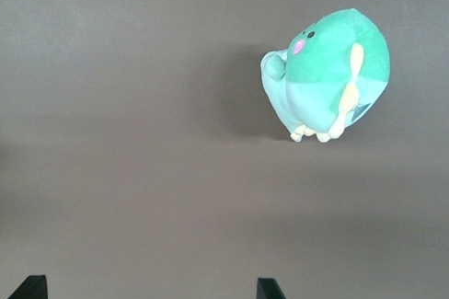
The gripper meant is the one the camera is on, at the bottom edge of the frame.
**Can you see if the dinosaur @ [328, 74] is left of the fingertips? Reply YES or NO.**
NO.

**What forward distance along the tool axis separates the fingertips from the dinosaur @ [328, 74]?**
Roughly 198 mm.

